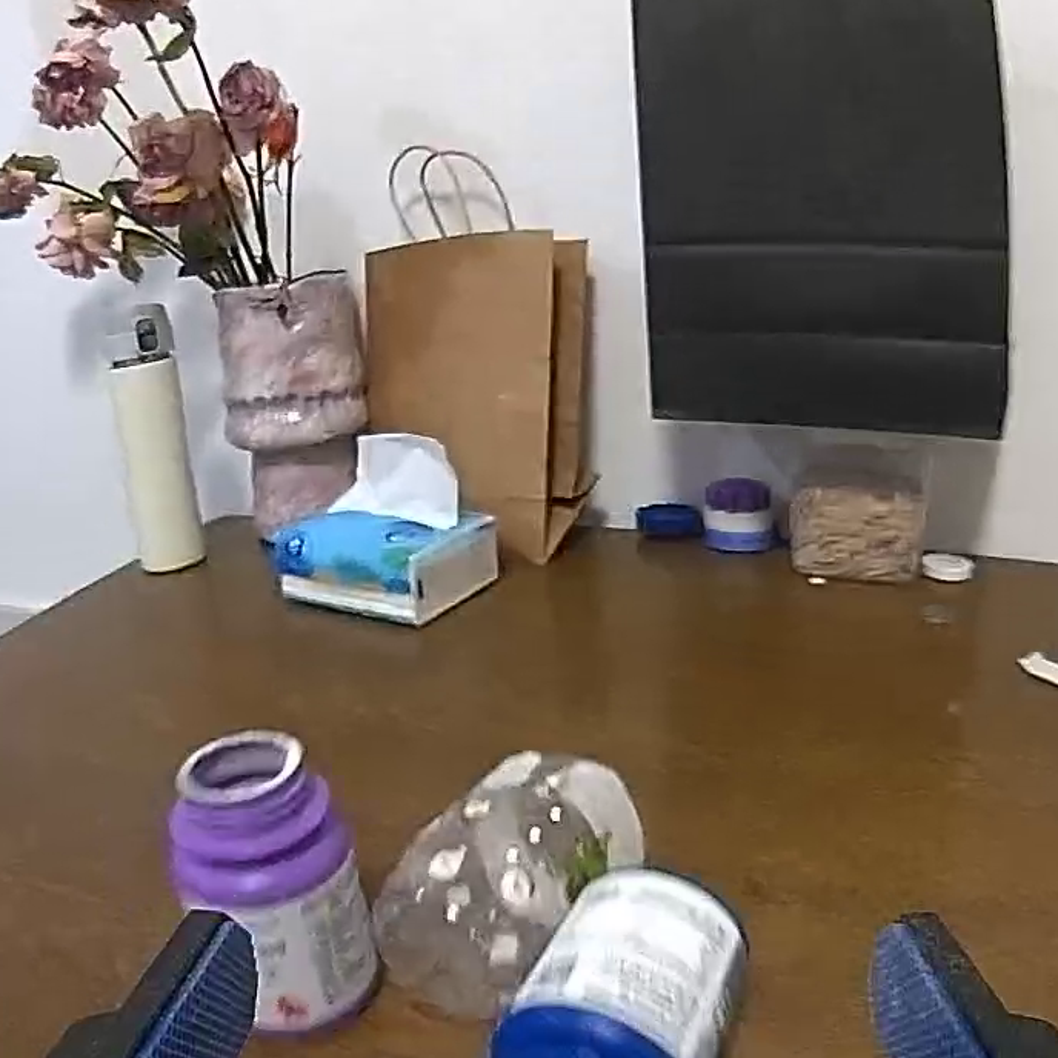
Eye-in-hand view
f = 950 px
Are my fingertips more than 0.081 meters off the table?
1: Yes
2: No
1
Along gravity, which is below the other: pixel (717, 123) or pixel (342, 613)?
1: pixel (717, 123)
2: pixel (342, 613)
2
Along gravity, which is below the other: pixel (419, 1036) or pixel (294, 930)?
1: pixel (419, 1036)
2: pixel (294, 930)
1
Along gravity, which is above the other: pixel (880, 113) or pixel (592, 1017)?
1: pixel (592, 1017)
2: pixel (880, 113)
2
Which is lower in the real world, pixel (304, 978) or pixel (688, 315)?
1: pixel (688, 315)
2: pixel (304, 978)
2
